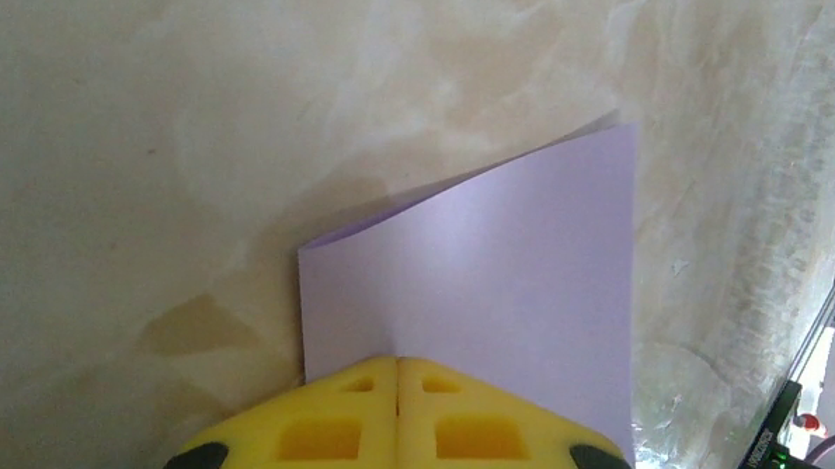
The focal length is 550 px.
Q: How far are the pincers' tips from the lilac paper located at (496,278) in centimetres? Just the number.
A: 2.9
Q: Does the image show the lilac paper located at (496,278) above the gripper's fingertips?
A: yes
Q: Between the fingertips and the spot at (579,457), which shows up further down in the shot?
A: the spot at (579,457)
